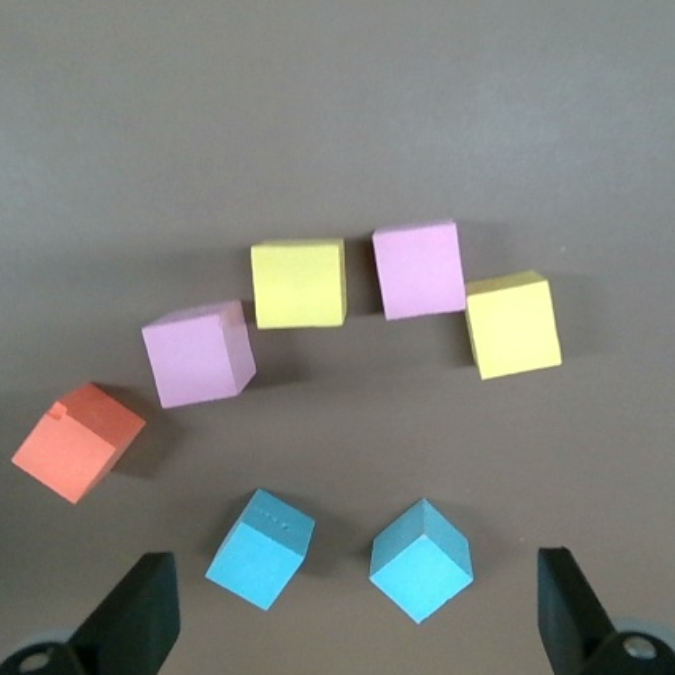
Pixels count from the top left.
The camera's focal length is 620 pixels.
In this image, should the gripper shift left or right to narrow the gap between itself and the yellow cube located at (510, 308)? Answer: right
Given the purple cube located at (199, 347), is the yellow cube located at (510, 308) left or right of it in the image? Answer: right
